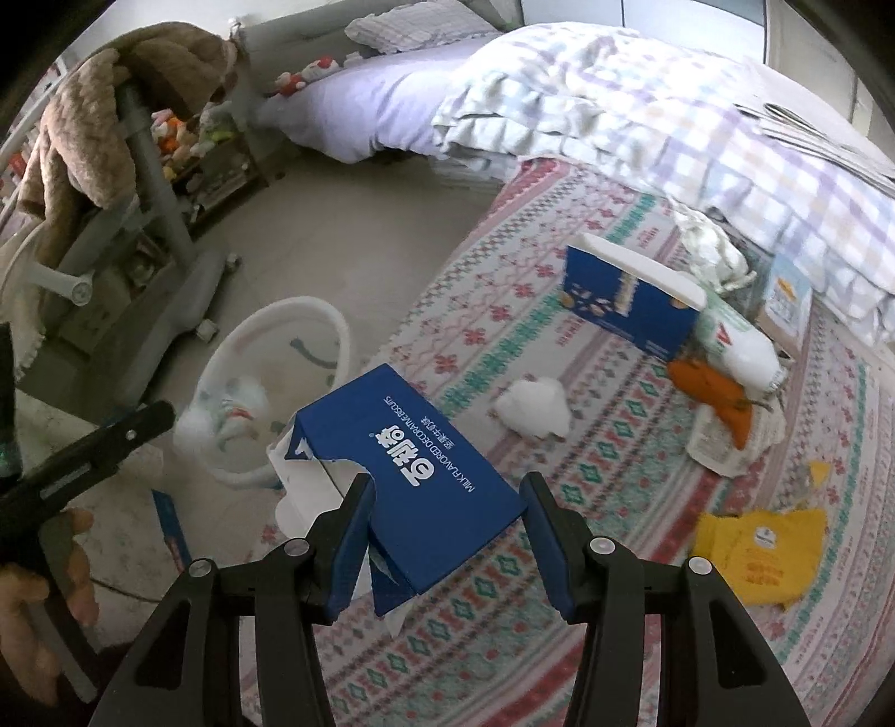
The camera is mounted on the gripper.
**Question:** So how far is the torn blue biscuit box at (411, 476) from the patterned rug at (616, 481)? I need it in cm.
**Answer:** Best guess: 12.9 cm.

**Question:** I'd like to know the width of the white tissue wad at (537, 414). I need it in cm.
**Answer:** 4.5 cm or so.

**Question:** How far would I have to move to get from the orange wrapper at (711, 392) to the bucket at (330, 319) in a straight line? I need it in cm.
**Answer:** The distance is about 29.6 cm.

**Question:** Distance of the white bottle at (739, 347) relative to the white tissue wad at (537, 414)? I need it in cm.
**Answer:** Estimated: 13.8 cm.

